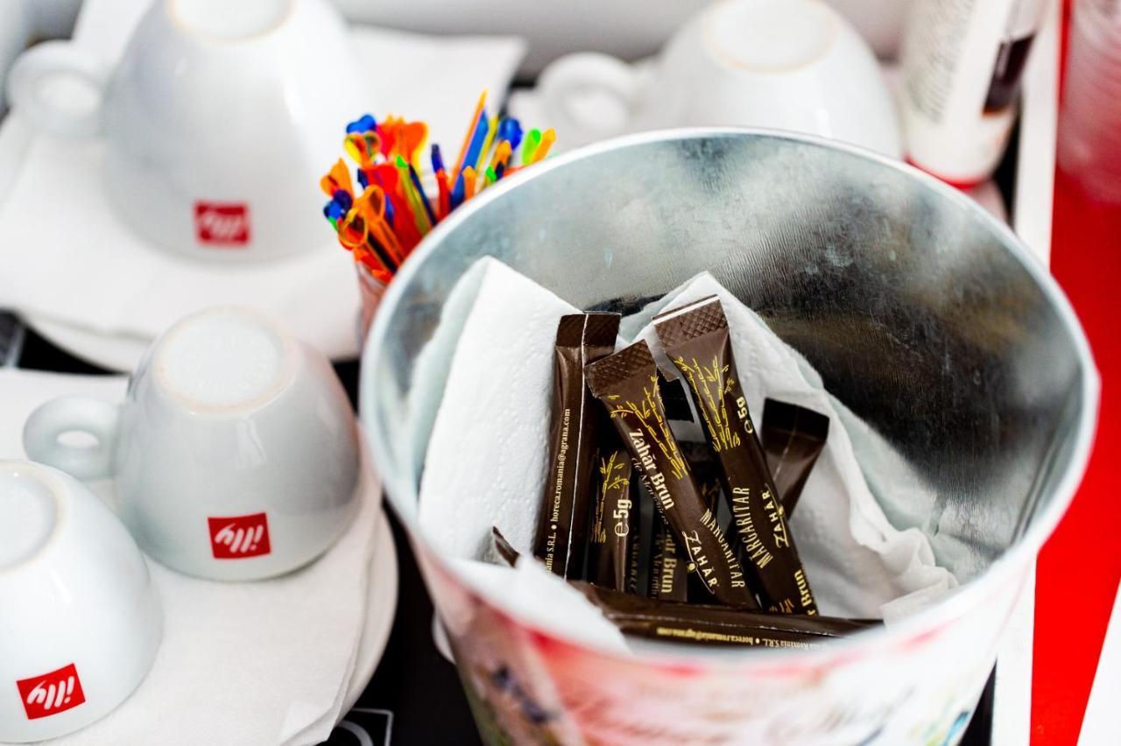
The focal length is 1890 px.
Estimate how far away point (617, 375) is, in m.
0.441
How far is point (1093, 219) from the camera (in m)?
0.580
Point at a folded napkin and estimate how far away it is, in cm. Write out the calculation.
Location: (521, 447)
Endpoints: (427, 384), (952, 577)
Size in pixels = √((952 - 427)² + (577 - 384)²) = 559 px
True size ≈ 13.3 cm
Distance = focal length × true size / size in pixels = 1890 × 13.3 / 559 = 45.0 cm
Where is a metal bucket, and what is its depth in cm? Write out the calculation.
Location: (871, 348)
Endpoints: (367, 381), (1089, 442)
Size in pixels = √((1089 - 367)² + (442 - 381)²) = 725 px
True size ≈ 16.3 cm
Distance = focal length × true size / size in pixels = 1890 × 16.3 / 725 = 42.5 cm
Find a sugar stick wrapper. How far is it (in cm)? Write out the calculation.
Location: (736, 453)
Endpoints: (687, 305), (793, 612)
Size in pixels = √((793 - 687)² + (612 - 305)²) = 325 px
True size ≈ 7.7 cm
Distance = focal length × true size / size in pixels = 1890 × 7.7 / 325 = 44.8 cm
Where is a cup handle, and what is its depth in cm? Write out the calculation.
Location: (587, 82)
Endpoints: (539, 91), (637, 92)
Size in pixels = √((637 - 539)² + (92 - 91)²) = 98 px
True size ≈ 3.0 cm
Distance = focal length × true size / size in pixels = 1890 × 3.0 / 98 = 57.9 cm
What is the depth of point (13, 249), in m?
0.581
